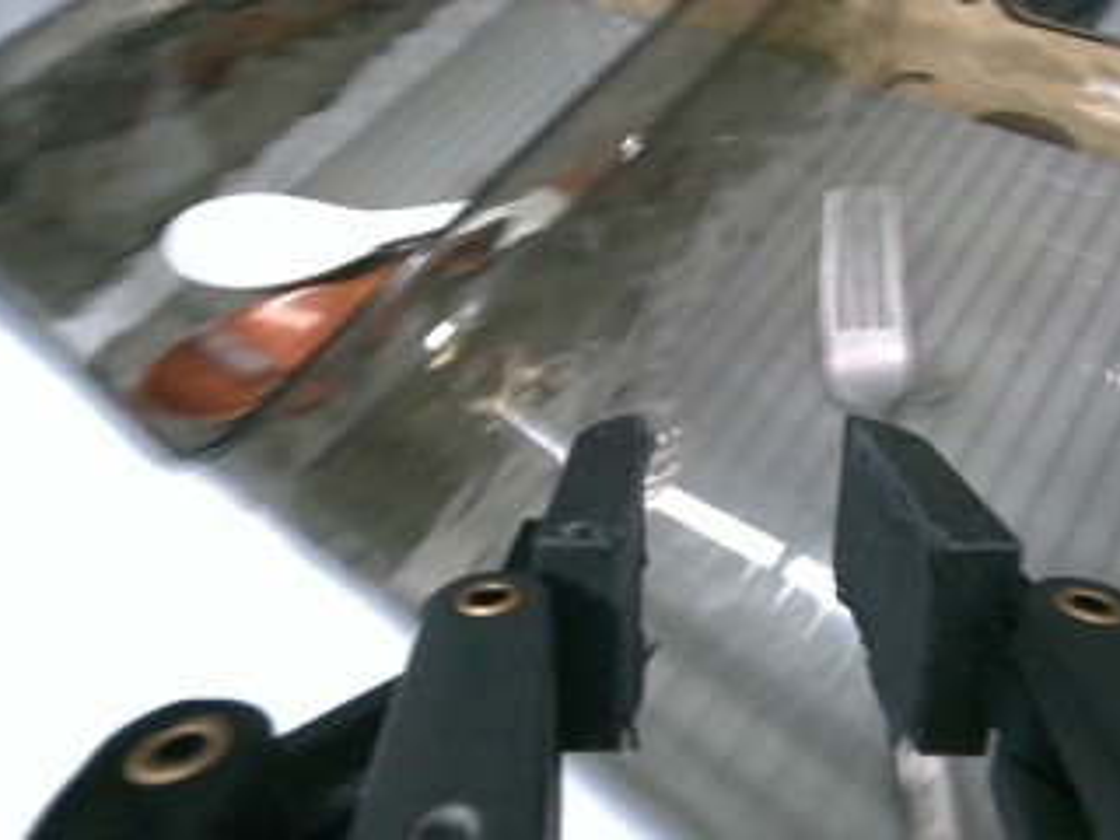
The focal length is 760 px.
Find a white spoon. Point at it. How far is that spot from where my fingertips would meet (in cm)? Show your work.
Where the fingertips would meet: at (727, 464), depth ≈ 11.2 cm
White spoon: at (253, 239), depth ≈ 25.9 cm
Forward = object depth - fingertip depth = 25.9 - 11.2 = 14.7 cm
Right of the fingertips ≈ -15.1 cm
Down from the fingertips ≈ -6.8 cm
Distance = sqrt(forward^2 + right^2 + down^2) = sqrt(14.7^2 + (-15.1)^2 + (-6.8)^2) = 22.1 cm
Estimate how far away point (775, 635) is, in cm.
18.6
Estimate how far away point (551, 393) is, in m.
0.227
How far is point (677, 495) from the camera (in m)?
0.208
